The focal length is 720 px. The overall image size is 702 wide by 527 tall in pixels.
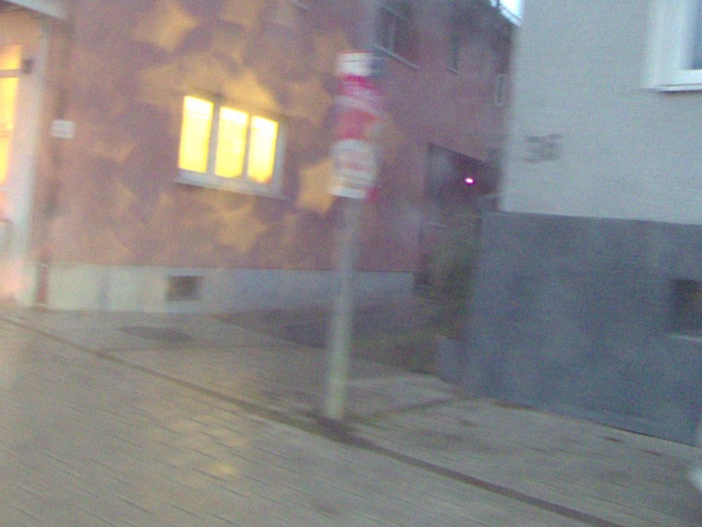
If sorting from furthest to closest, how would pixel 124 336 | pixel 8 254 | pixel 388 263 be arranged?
1. pixel 388 263
2. pixel 124 336
3. pixel 8 254

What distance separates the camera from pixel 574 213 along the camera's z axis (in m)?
6.36

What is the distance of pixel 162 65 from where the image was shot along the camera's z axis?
963 cm

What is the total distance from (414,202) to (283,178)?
471 cm

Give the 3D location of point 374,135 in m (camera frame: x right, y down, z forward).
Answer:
(0.17, -0.90, 5.25)

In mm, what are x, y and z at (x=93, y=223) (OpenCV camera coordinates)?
(-3258, -490, 8977)

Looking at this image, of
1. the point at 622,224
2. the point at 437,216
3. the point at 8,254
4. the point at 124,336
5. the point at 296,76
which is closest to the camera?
the point at 622,224

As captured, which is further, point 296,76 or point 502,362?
point 296,76

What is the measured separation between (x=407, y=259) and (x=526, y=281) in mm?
9496

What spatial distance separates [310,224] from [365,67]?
307 inches

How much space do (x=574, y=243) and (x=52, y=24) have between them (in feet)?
20.5

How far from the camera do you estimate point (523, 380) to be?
6579 mm

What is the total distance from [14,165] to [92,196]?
988mm

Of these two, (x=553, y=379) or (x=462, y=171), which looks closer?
(x=553, y=379)

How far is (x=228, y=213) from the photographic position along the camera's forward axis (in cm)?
1106

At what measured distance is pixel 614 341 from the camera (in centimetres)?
607

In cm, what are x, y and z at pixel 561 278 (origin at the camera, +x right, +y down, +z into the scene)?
(185, 13, 643)

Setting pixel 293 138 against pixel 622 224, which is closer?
pixel 622 224

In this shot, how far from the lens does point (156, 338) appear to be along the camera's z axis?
33.1 ft

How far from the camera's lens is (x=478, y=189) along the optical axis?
20910 millimetres

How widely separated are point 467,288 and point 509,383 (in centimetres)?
136

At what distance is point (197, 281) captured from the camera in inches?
428

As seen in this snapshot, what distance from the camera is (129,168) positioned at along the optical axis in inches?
368
